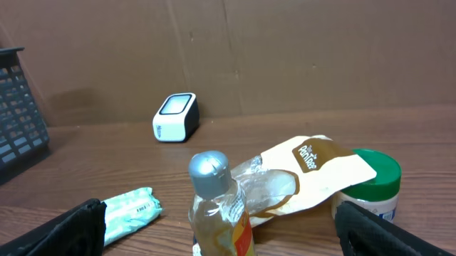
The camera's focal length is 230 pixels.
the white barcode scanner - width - 12 centimetres.
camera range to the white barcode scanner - 55 centimetres.
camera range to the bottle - 18 centimetres.
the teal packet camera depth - 35 centimetres.
